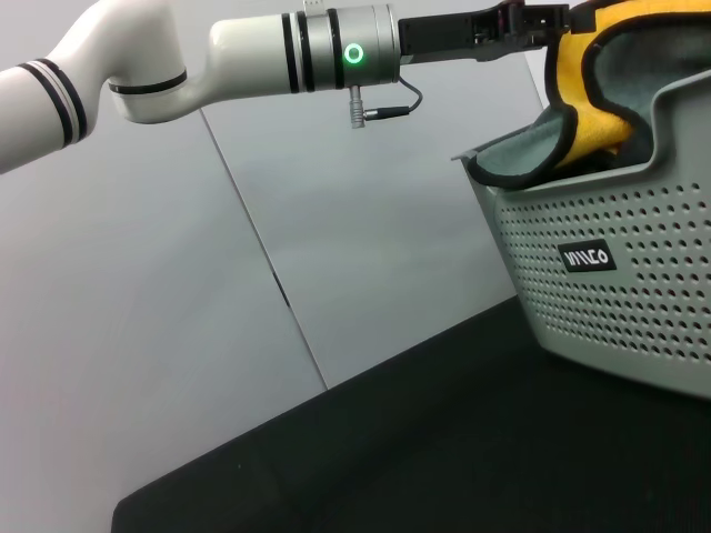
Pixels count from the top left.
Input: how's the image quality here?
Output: A bit soft and grainy
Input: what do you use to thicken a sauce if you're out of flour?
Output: Cornstarch mixed with cold water
Input: what is distance between the point seen at (444, 445) and the point seen at (522, 156)
(Unit: metres) Just the number.
Output: 0.236
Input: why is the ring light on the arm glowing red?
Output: It isn't red, the ring light is glowing green.
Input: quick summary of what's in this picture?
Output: A white robot arm reaches over to a grey perforated basket with yellow and grey fabric in it, against a pale panelled wall and above a black surface.
Input: As seen in the photo, which lies farther from the camera: the point seen at (444, 445) or the towel seen at (589, 78)?
Output: point seen at (444, 445)
